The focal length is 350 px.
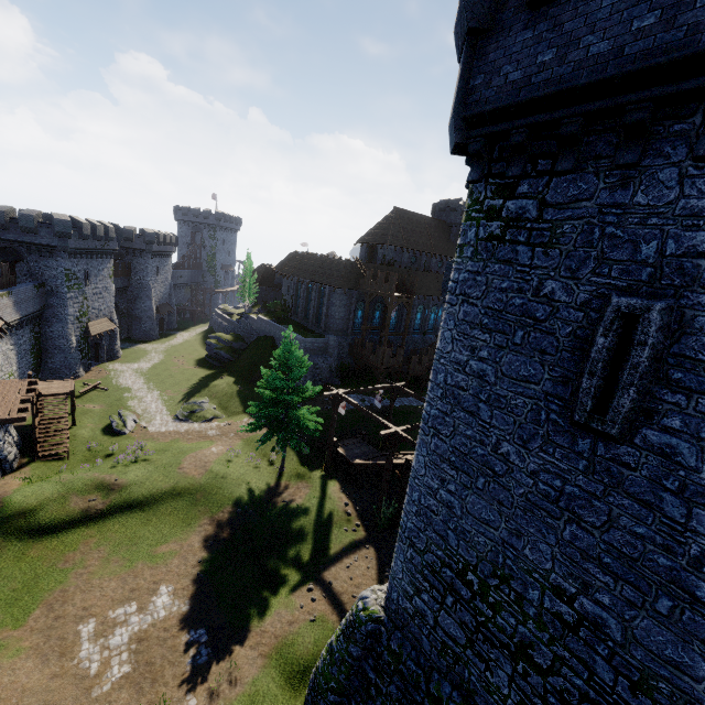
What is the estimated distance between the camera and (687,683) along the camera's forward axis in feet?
18.4

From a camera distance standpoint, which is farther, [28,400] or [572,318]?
[28,400]

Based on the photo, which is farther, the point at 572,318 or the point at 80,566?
the point at 80,566

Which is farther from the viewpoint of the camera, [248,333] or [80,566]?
[248,333]

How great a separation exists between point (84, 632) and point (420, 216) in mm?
54825

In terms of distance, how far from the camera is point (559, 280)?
6902mm

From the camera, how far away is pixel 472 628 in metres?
8.81

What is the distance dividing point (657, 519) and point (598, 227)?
508 centimetres

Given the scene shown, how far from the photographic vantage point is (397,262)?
49594mm

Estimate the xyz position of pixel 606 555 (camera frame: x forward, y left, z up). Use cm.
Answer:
(645, -464, -372)

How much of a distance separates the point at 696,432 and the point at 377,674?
11469 mm

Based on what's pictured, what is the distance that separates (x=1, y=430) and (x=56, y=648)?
52.6 feet

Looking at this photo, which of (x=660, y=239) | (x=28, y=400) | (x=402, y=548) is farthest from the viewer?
(x=28, y=400)

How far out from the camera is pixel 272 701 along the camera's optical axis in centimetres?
1323

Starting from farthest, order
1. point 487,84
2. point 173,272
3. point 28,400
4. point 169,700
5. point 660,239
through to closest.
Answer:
point 173,272
point 28,400
point 169,700
point 487,84
point 660,239

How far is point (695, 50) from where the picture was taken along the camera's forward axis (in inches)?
193

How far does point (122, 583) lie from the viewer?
17.2 m

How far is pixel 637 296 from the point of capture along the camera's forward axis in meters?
5.86

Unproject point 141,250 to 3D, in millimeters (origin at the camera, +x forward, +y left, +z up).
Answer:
(54625, 32690, 15790)

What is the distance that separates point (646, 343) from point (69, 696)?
20.6 m

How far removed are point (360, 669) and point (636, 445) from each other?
11301 mm

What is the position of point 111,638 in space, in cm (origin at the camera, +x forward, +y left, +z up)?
(1475, 1007, -1196)

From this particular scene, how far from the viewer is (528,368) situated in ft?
24.4
